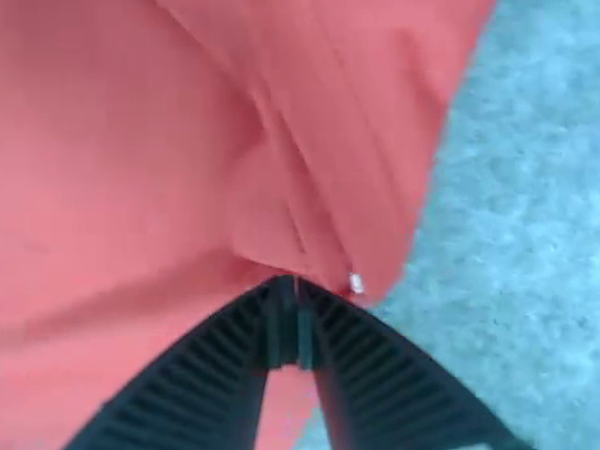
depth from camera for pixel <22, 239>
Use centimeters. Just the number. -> 19.1
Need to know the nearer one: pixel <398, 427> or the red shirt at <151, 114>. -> pixel <398, 427>
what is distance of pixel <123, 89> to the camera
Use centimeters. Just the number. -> 16.9
